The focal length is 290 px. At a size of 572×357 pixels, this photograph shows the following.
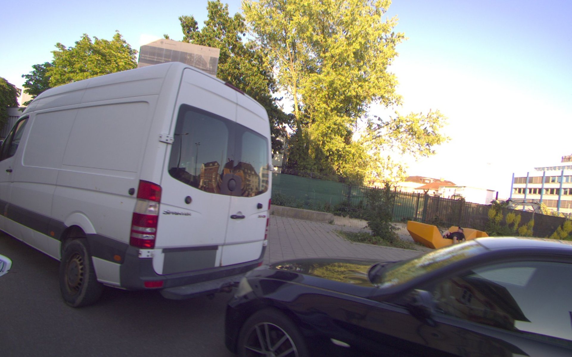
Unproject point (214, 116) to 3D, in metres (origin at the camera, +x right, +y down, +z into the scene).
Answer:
(-0.77, -0.72, 3.13)

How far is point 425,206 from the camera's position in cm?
1866

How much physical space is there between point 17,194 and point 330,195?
15354 millimetres

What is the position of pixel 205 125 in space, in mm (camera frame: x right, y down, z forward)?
(-1337, -968, 4812)

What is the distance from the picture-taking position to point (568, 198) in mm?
79193

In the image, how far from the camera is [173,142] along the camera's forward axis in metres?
2.70

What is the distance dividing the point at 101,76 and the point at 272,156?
7.71 feet

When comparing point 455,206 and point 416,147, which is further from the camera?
point 416,147

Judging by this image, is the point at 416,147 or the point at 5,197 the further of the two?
the point at 416,147

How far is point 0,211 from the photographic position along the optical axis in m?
4.62

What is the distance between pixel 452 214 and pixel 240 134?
1891cm

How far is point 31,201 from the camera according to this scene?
3903 millimetres

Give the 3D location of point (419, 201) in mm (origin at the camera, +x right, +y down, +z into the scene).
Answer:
(7238, 809, 16126)

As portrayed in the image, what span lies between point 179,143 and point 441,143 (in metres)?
31.9

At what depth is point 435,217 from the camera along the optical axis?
16089 millimetres

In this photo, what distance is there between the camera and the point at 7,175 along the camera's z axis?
4.55 meters

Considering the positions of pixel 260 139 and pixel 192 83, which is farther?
pixel 260 139

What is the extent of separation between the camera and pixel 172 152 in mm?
2711

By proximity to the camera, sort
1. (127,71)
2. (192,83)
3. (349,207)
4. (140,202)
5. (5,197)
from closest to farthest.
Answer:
1. (140,202)
2. (192,83)
3. (127,71)
4. (5,197)
5. (349,207)

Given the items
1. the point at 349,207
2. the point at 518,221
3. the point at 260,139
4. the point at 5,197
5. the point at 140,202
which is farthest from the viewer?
the point at 518,221

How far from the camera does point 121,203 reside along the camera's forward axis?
2759 mm

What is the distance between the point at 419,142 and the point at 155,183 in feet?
98.0

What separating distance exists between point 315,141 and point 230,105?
1027 inches
